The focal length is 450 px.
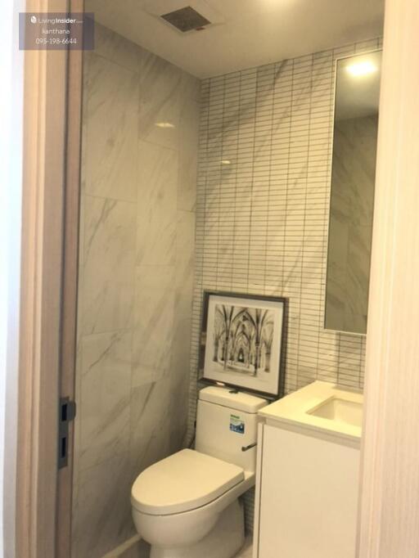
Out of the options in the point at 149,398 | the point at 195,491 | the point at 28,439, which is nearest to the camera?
the point at 28,439

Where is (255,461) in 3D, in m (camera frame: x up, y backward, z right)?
(-0.87, -2.14, 0.22)

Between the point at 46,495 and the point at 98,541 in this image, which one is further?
the point at 98,541

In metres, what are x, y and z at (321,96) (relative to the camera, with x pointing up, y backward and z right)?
(0.85, -2.10, 0.52)

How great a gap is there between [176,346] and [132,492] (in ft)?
2.62

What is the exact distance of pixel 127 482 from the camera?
219 centimetres

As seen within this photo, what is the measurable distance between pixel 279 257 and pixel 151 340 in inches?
30.4

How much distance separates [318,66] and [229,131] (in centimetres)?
55

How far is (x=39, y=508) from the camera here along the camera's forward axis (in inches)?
37.2

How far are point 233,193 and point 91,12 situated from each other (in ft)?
3.45

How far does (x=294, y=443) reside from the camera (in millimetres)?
1655

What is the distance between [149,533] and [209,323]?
1.05 m

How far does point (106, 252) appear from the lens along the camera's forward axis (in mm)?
2012

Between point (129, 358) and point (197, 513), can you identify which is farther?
point (129, 358)

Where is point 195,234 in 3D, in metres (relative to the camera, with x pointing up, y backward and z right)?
(0.25, -2.56, -0.08)

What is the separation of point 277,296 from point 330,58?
1.14m

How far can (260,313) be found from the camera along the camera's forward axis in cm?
229

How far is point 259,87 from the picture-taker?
90.9 inches

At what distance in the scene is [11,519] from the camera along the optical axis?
0.95 m

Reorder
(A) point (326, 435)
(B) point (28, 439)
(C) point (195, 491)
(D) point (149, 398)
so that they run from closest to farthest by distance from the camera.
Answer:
(B) point (28, 439) < (A) point (326, 435) < (C) point (195, 491) < (D) point (149, 398)

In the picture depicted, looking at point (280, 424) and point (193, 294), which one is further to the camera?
point (193, 294)

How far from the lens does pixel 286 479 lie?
1678mm

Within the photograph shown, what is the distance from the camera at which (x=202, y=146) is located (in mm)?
2531
